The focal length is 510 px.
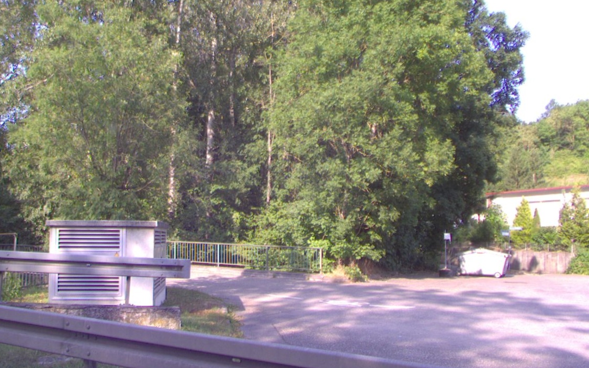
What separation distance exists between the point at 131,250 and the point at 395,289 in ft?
36.9

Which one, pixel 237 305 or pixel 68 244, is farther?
pixel 237 305

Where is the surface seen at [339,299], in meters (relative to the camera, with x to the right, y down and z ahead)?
(1.28, 3.28, 15.34)

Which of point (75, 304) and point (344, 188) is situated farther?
point (344, 188)

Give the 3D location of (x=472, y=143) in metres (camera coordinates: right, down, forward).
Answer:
(8.24, -1.79, 25.59)

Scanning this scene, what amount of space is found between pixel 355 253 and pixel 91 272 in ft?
46.4

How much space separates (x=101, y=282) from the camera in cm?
945

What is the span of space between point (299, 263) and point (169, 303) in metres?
10.1

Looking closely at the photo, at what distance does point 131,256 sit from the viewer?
31.4ft

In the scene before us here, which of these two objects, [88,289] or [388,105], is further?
[388,105]

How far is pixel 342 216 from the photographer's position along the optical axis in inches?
866

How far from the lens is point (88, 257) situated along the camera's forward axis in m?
7.76

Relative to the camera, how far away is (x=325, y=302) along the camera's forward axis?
1443 centimetres

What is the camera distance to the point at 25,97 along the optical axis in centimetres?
3316

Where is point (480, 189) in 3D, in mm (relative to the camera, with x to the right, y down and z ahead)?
(9290, 297, 27468)

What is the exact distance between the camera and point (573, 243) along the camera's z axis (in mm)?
43811

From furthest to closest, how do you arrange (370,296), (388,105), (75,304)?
(388,105) > (370,296) > (75,304)

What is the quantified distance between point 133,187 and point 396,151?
10.2 meters

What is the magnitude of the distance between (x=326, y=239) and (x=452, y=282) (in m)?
5.86

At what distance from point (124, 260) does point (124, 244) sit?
1693mm

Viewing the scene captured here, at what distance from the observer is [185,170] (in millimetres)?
12312

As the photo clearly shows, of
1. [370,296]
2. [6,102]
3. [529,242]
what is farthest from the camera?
[529,242]

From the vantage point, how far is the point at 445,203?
86.7 feet
